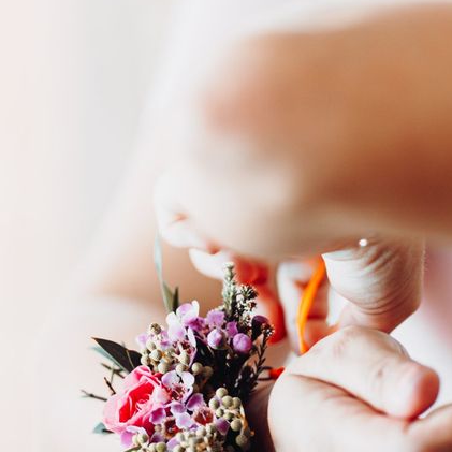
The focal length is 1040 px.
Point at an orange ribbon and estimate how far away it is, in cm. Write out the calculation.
Pixel: (309, 302)
Opposite edges: (301, 352), (320, 257)
Size in pixels = √((320 − 301)² + (352 − 257)²) = 97 px
True size ≈ 4.7 cm
Depth = focal length × true size ÷ size in pixels = 1040 × 4.7 ÷ 97 = 50.4 cm
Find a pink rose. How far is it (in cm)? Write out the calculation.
Pixel: (133, 402)
Opposite edges: (113, 432), (151, 373)
Size in pixels = √((151 − 113)² + (432 − 373)²) = 70 px
True size ≈ 3.1 cm
Depth = focal length × true size ÷ size in pixels = 1040 × 3.1 ÷ 70 = 46.1 cm
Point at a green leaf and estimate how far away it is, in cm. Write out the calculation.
Pixel: (163, 286)
Opposite edges: (155, 236), (173, 311)
Size in pixels = √((173 − 155)² + (311 − 236)²) = 77 px
True size ≈ 4.1 cm
Depth = focal length × true size ÷ size in pixels = 1040 × 4.1 ÷ 77 = 55.4 cm
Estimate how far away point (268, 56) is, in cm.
28.2
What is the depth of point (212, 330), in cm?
47.7
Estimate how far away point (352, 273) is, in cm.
42.7
